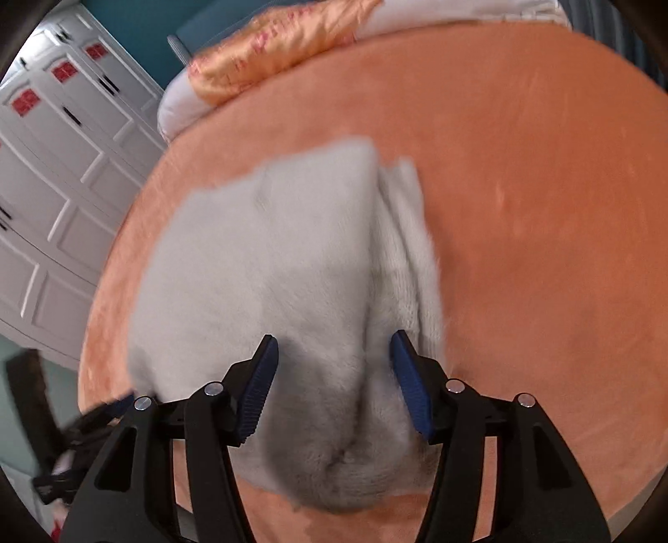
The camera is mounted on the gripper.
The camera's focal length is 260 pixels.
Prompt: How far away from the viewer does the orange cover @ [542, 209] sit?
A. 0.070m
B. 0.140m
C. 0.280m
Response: B. 0.140m

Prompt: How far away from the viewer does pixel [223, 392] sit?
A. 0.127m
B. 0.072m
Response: B. 0.072m

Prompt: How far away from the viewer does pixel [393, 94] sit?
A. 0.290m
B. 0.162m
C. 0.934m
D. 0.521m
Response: A. 0.290m

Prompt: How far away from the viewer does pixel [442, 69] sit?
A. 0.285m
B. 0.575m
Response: A. 0.285m

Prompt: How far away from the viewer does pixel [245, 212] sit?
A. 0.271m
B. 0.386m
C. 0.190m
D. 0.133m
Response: C. 0.190m

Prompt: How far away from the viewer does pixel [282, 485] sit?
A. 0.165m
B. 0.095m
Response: B. 0.095m

